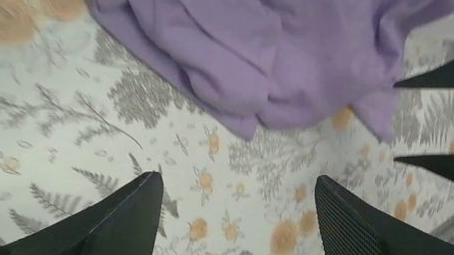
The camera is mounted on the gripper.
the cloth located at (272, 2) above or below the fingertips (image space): above
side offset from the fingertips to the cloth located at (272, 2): 3.2 centimetres right
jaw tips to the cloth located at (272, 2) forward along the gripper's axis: 25.6 centimetres
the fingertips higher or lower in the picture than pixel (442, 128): lower
